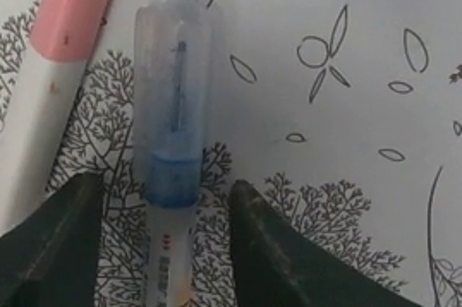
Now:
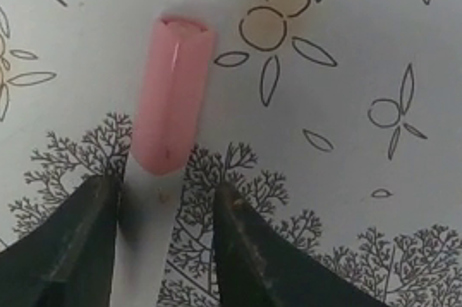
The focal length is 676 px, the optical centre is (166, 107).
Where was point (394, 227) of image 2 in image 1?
[302, 176]
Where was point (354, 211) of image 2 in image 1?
[266, 153]
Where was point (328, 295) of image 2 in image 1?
on the gripper
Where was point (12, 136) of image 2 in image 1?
out of view
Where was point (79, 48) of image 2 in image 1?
out of view
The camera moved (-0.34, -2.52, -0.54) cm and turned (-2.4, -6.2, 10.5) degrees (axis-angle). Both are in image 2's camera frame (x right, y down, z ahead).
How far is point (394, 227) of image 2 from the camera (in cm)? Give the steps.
In image 1: (302, 176)
Lens distortion: small
With the camera's turn undone = (302, 176) rotated by (2.4, 6.2, -10.5) degrees = (387, 116)
Parallax in y = 116 - 227 = -111 px
Pixels from centre = 116 - 107 = 9 px
Depth = (focal length · move down - pixels from centre · move ahead) / parallax = (676 · (-2.52) - 9 · (-0.54)) / (-111) = (-1703.52 - (-4.86)) / (-111) = -1698.66 / (-111) = 15.3 cm
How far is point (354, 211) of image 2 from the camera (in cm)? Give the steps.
In image 1: (266, 153)
Lens distortion: small
With the camera's turn undone = (266, 153) rotated by (2.4, 6.2, -10.5) degrees = (346, 99)
Parallax in y = 99 - 211 = -112 px
Pixels from centre = 99 - 107 = -8 px
Depth = (focal length · move down - pixels from centre · move ahead) / parallax = (676 · (-2.52) - (-8) · (-0.54)) / (-112) = (-1703.52 - 4.32) / (-112) = -1707.84 / (-112) = 15.2 cm
